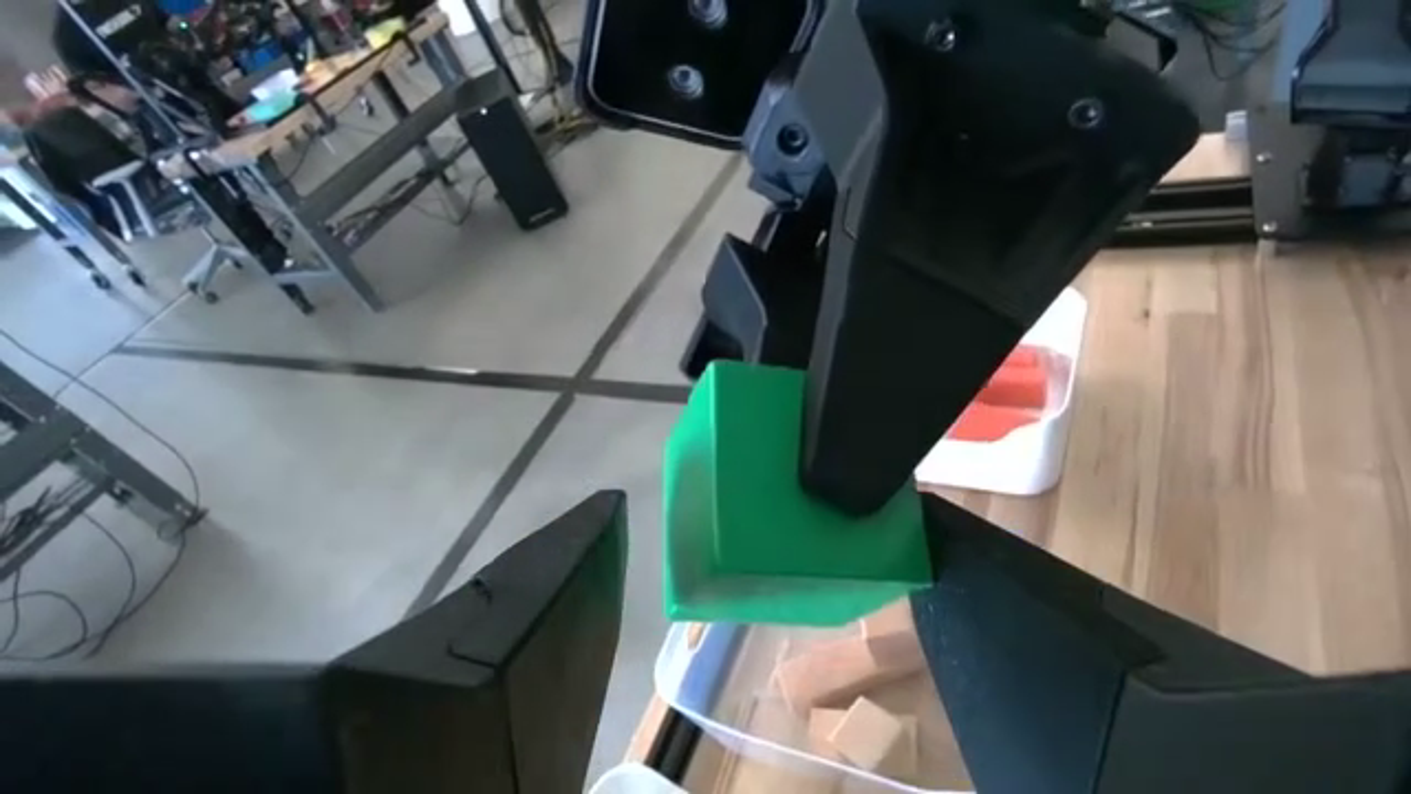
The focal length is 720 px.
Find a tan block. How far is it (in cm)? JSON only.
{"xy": [874, 737], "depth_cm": 38.0}
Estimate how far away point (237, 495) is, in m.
2.721
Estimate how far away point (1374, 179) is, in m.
0.530
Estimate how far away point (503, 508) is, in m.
2.124
